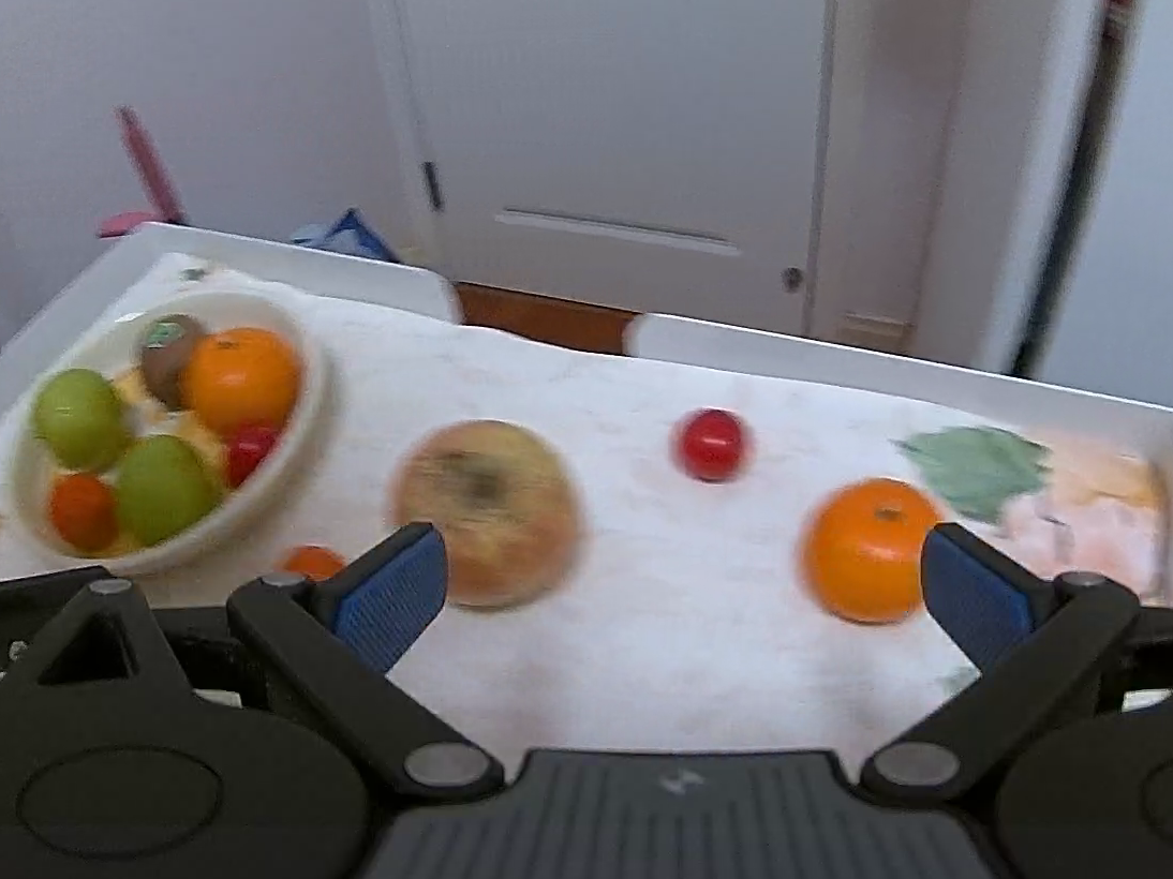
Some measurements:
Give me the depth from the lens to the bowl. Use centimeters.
39.2 cm
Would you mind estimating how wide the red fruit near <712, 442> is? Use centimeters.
3.1 cm
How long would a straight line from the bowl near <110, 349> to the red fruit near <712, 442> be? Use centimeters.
36.0 cm
